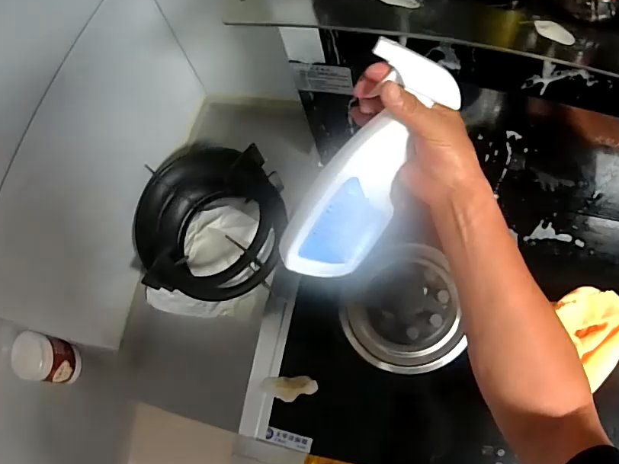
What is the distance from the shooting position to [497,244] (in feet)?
1.29

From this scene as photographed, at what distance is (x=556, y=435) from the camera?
336mm

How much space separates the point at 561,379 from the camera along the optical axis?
35.3cm

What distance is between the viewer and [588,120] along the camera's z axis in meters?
0.80

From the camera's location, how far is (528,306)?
0.38 m

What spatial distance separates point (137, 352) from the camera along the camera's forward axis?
2.582 ft

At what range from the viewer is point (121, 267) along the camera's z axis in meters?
0.76

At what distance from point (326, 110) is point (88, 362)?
64.4 centimetres

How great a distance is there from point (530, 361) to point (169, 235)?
635 millimetres

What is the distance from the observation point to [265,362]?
0.76 meters

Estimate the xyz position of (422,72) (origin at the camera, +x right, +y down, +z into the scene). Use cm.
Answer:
(9.6, -14.1, 38.4)

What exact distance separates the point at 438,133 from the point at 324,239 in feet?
0.55

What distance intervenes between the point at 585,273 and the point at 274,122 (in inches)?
24.93

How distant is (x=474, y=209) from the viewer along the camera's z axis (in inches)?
15.84

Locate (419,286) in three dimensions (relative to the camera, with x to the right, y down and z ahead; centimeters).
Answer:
(17.0, 8.5, 70.9)

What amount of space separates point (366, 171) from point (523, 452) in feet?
1.00

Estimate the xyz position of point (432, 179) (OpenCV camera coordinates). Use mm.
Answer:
(109, -47, 408)
